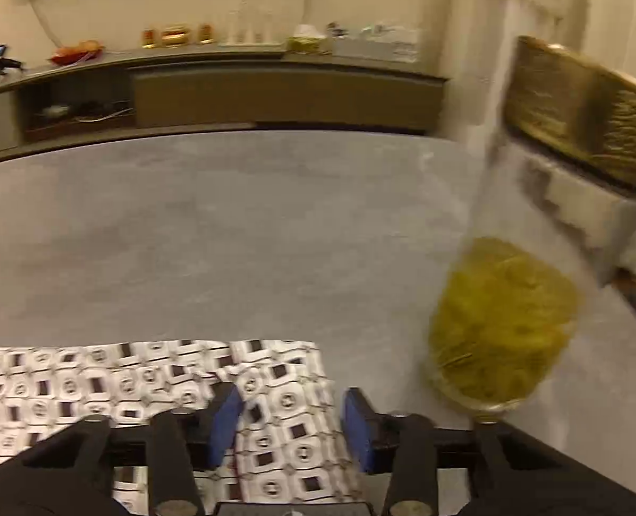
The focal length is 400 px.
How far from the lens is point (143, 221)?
28.2 cm

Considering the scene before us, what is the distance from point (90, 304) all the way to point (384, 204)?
0.783ft

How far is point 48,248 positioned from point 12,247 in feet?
0.125

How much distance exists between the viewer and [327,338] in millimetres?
206

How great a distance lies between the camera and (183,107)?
1.256m

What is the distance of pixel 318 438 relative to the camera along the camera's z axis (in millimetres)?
158

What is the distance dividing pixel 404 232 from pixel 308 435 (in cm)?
18.5

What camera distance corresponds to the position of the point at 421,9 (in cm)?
149.5

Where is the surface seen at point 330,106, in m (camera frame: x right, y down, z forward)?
(0.048, -0.543, 1.365)

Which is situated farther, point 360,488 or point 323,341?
point 323,341

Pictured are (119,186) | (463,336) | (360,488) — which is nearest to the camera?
(360,488)

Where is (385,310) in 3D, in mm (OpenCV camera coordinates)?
(39, 30, 229)

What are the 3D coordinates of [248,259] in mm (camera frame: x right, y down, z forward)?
(-44, 1, 255)

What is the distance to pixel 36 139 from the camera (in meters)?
1.180

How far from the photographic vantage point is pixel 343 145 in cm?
44.3

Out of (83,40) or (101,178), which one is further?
(83,40)

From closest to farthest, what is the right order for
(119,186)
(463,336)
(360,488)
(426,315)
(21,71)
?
(360,488), (463,336), (426,315), (119,186), (21,71)

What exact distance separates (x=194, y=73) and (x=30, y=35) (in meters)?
0.852

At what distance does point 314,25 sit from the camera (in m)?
1.479

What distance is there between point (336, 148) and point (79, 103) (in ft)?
4.561

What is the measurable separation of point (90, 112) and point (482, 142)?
1513 mm

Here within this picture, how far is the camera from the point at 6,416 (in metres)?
0.137
